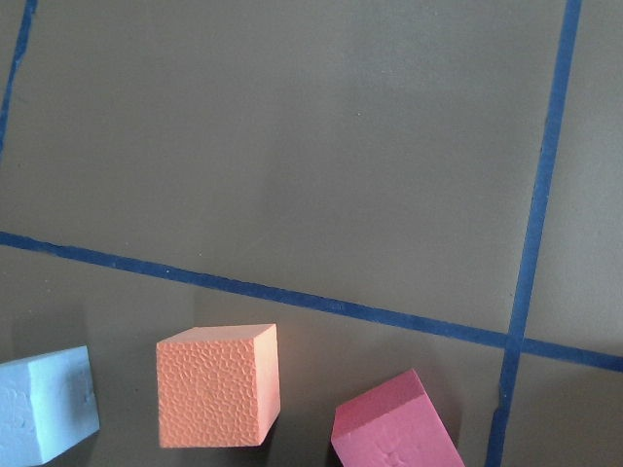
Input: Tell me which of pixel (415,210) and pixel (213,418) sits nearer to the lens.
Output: pixel (213,418)
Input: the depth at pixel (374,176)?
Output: roughly 12.4 inches
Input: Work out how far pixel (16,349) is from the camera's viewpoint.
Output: roughly 13.4 inches
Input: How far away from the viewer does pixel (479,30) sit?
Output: roughly 12.3 inches
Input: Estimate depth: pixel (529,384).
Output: roughly 11.6 inches
